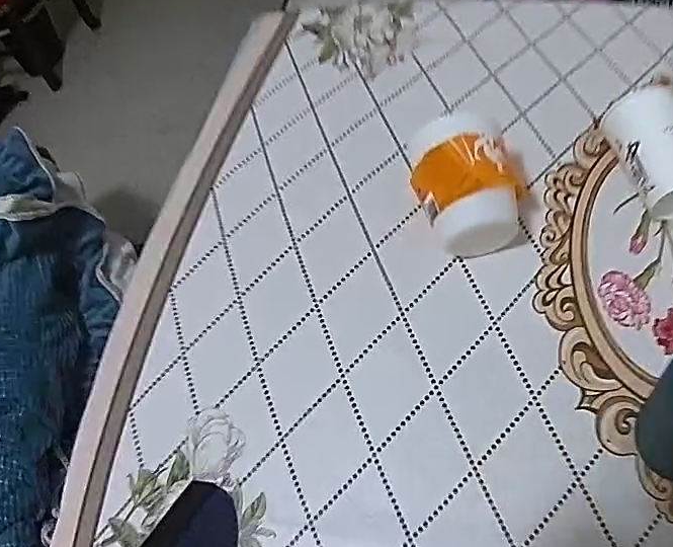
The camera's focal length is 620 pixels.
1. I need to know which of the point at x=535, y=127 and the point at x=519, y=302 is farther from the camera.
The point at x=535, y=127
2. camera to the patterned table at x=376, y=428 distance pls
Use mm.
419 mm
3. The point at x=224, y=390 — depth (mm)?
465 mm
